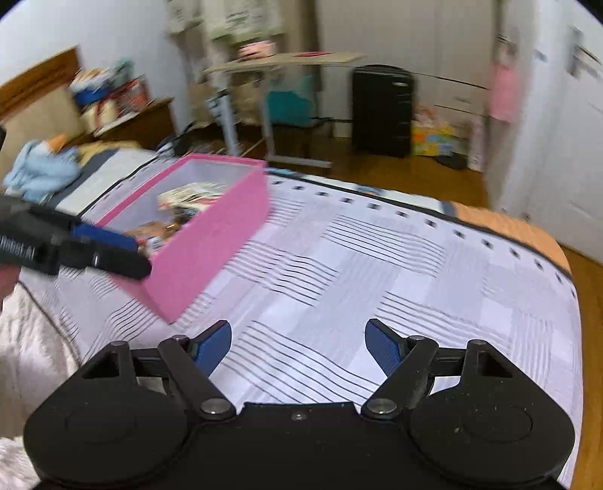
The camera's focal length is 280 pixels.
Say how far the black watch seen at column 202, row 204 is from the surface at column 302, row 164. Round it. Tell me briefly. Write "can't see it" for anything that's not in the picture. can't see it
Point to any box, then give the depth in millimeters. Write "can't see it" for anything that's not in the picture. column 211, row 234, 367 mm
Check whether the camera can see a black suitcase. (Y/N) Y
